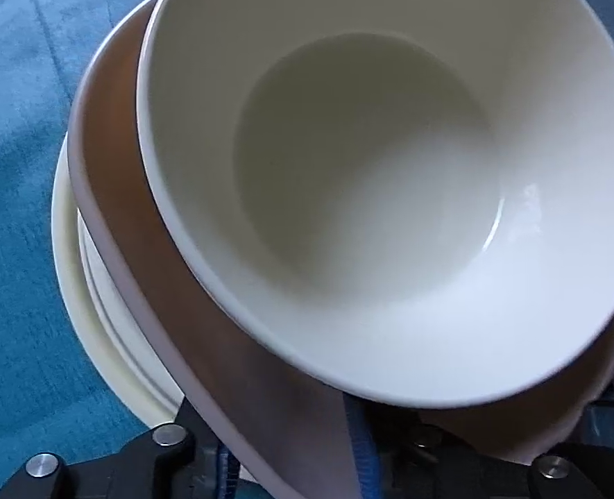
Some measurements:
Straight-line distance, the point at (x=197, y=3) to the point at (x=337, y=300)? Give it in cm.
Somewhere around 8.0 centimetres.
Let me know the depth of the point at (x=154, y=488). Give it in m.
About 0.064 metres.
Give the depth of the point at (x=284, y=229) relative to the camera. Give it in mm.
114 millimetres from the camera.
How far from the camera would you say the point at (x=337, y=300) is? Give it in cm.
It's 11.0 centimetres away.
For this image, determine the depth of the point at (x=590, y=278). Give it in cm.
It's 8.1 centimetres away.
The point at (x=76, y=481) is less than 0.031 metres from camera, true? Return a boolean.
false
